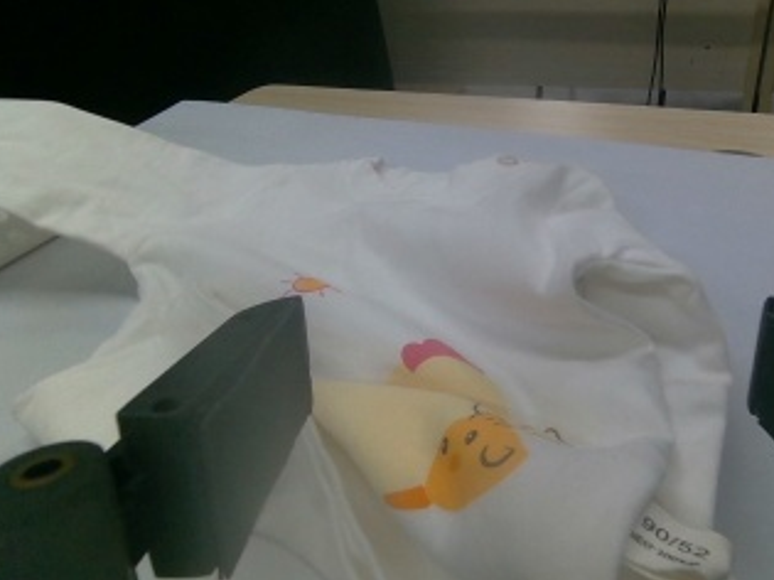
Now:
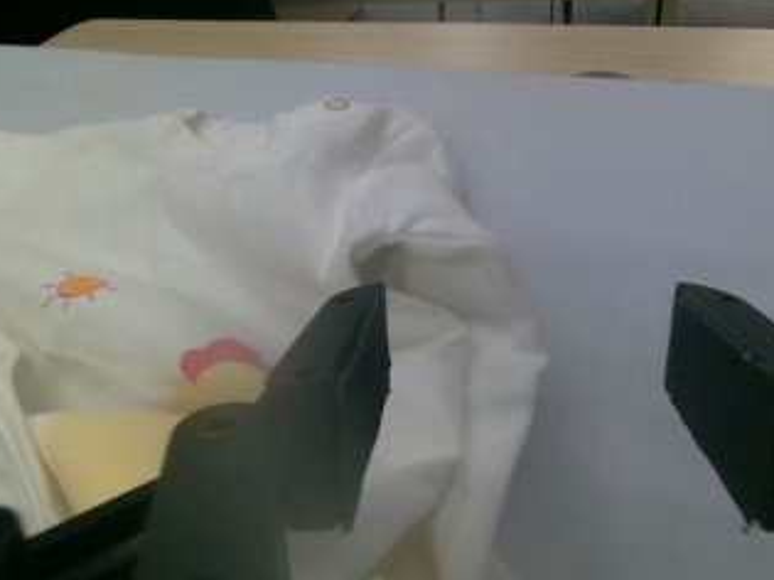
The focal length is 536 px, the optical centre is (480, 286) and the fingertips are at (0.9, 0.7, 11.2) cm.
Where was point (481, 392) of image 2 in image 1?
[674, 398]
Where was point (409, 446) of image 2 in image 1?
[626, 432]
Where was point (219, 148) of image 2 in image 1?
[404, 189]
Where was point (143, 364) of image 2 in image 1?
[366, 352]
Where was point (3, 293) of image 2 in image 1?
[246, 284]
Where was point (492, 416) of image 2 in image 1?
[690, 417]
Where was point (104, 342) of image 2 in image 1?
[331, 331]
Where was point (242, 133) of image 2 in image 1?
[421, 179]
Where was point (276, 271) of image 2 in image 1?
[489, 286]
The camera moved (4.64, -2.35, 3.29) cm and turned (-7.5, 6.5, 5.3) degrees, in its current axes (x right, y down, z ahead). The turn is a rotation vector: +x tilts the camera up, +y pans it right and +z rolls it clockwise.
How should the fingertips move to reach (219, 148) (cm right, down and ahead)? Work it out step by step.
In image 1: (404, 189)
Lens distortion: small
With the camera's turn undone = (404, 189) rotated by (7.5, -6.5, -5.3) degrees = (324, 122)
Shift in x = 324 - 219 = 105 px
Pixels from centre = 324 - 480 = -156 px
Depth = (focal length * move right - pixels from centre * move ahead) / shift = (536 * 4.64 - (-156) * 3.29) / 105 = (2487.04 - (-513.24)) / 105 = 3000.28 / 105 = 28.6 cm
Right of the camera = (x - centre x) * depth / focal length = (219 - 480) * 28.6 / 536 = -13.9 cm
Down from the camera = (y - centre y) * depth / focal length = (148 - 286) * 28.6 / 536 = -7.4 cm
From the fingertips = (right, down, depth) - fingertips = (-13.9, -7.4, 28.6) - (0.9, 0.7, 11.2) = (-14.8, -8.1, 17.4) cm
Is that point where the fingertips would close? no
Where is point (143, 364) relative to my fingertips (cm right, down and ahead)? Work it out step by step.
In image 1: (366, 352)
Lens distortion: small
With the camera's turn undone = (366, 352) rotated by (7.5, -6.5, -5.3) degrees = (305, 296)
Shift in x = 305 - 143 = 162 px
Pixels from centre = 305 - 480 = -175 px
Depth = (focal length * move right - pixels from centre * move ahead) / shift = (536 * 4.64 - (-175) * 3.29) / 162 = (2487.04 - (-575.75)) / 162 = 3062.79 / 162 = 18.9 cm
Right of the camera ~ -12.0 cm
Down from the camera ~ 2.8 cm
From the fingertips = (right, down, depth) - fingertips = (-12.0, 2.8, 18.9) - (0.9, 0.7, 11.2) = (-12.9, 2.1, 7.7) cm
Is that point where the fingertips would close? no
